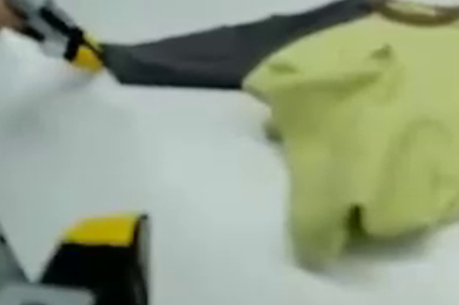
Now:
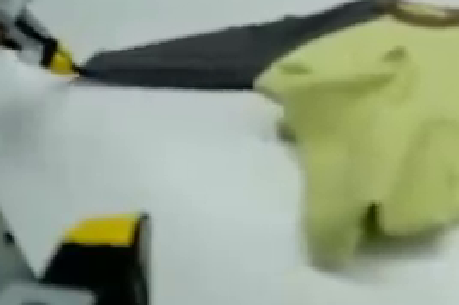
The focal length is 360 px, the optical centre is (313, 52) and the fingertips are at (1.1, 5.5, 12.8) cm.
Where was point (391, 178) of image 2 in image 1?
[375, 179]
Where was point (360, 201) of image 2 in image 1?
[344, 202]
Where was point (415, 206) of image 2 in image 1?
[398, 207]
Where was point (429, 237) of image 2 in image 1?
[413, 238]
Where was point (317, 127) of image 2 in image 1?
[303, 127]
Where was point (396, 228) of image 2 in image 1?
[379, 230]
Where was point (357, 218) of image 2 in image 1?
[341, 219]
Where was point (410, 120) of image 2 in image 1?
[395, 120]
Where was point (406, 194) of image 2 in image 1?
[389, 195]
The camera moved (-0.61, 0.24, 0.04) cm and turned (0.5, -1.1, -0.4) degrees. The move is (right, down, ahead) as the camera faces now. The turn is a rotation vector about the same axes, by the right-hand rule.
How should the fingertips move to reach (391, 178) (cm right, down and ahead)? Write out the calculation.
Same point in image 1: (375, 179)
Lens distortion: too large to triangulate
Estimated depth: about 18.5 cm
Right of the camera: about 4.3 cm
Down from the camera: about 6.9 cm
From the fingertips = (right, down, depth) - fingertips = (4.3, 6.9, 18.5) - (1.1, 5.5, 12.8) = (3.2, 1.4, 5.7) cm
Would closing now pinch that exact spot? no
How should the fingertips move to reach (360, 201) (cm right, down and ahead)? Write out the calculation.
Same point in image 1: (344, 202)
Lens distortion: too large to triangulate
Estimated depth: about 18.1 cm
Right of the camera: about 2.5 cm
Down from the camera: about 8.0 cm
From the fingertips = (right, down, depth) - fingertips = (2.5, 8.0, 18.1) - (1.1, 5.5, 12.8) = (1.4, 2.5, 5.3) cm
Would closing now pinch that exact spot? no
